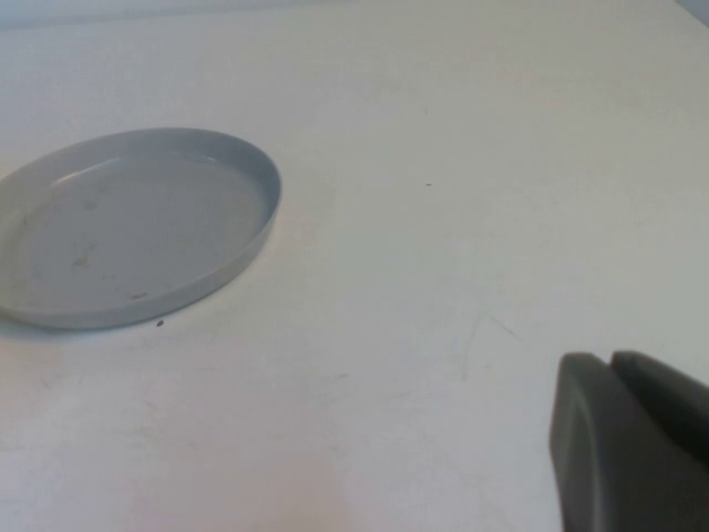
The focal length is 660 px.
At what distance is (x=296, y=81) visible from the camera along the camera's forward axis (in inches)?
22.29

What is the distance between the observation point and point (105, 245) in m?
0.40

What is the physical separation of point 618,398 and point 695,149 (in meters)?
0.43

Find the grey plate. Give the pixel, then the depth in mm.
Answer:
(134,227), 414 mm

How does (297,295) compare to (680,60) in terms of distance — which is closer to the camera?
(297,295)

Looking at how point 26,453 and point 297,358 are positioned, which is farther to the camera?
point 297,358

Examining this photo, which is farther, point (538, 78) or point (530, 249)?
point (538, 78)

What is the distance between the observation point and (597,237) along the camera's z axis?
389 millimetres

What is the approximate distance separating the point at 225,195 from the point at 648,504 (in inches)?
15.36

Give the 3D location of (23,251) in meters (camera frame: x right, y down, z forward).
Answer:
(-0.191, -0.013, 0.400)

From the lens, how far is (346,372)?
1.034 ft

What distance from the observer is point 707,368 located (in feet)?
1.02

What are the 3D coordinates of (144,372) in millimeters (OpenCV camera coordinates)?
(-95, 47, 318)

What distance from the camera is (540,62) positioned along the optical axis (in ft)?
1.90

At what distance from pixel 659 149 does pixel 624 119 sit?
4.7 centimetres

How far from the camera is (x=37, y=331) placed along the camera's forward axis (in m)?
0.34

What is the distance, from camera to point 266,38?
642 millimetres

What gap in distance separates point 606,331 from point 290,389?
158mm
